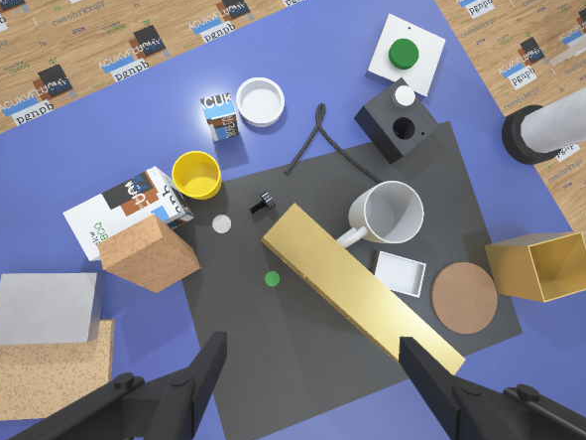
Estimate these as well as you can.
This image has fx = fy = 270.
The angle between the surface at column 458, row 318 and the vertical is 90 deg.
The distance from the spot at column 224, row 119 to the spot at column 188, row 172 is 8.8 cm.
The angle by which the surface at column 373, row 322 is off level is 0 deg.
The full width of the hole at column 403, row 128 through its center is 3.2 cm.
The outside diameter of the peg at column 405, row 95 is 2.8 cm.
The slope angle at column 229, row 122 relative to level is 90 deg.
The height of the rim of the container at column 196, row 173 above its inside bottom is 3.3 cm.
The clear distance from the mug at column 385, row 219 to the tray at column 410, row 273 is 1.4 cm.
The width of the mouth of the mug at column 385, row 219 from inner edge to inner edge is 7.2 cm.
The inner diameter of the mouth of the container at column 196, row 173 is 5.4 cm.
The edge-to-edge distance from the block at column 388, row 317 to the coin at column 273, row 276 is 1.7 cm.
